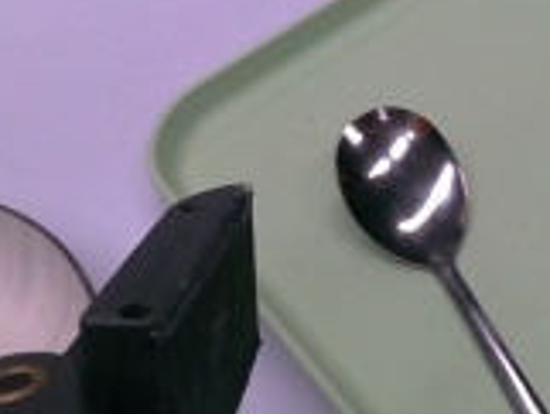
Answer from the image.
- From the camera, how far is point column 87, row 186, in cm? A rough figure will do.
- The camera is 27 centimeters from point column 87, row 186.
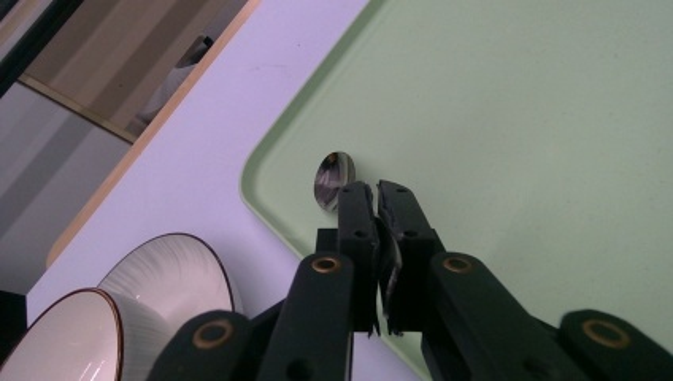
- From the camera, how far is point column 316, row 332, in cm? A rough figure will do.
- The camera is 5 centimeters from point column 316, row 332.
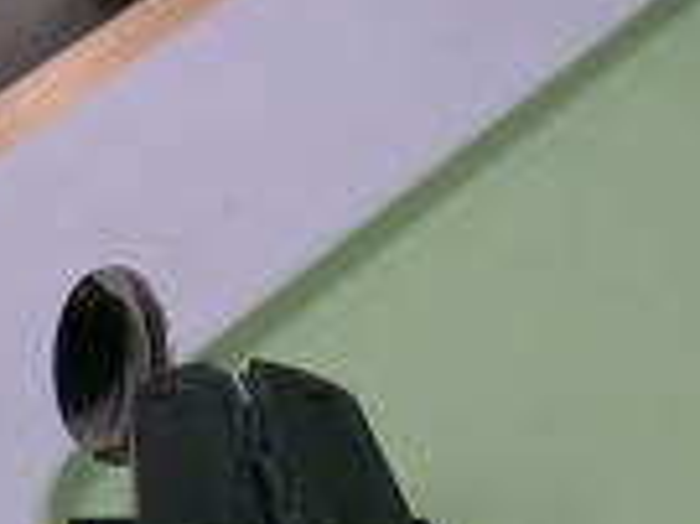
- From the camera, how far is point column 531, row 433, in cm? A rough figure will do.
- The camera is 30 centimeters from point column 531, row 433.
